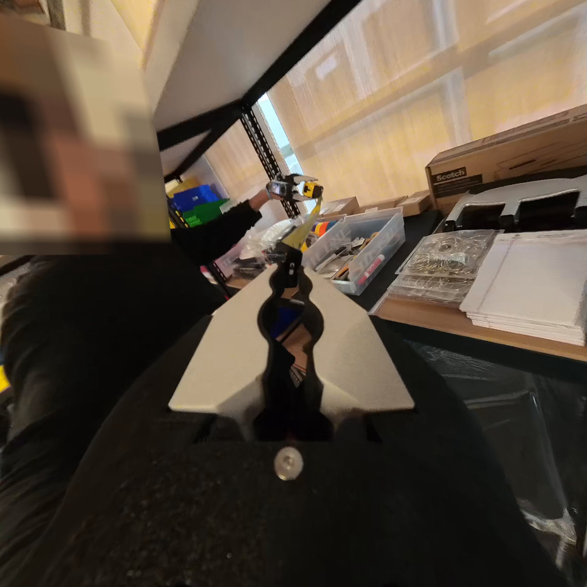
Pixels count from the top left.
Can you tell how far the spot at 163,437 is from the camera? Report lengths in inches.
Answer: ~2.3 in
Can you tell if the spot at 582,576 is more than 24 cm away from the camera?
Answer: Yep
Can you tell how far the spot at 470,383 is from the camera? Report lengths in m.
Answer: ~0.807 m
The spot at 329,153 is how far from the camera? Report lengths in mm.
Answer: ~1128 mm
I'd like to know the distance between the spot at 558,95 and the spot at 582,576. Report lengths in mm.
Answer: ~1081 mm
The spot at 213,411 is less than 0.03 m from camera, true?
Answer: Nope
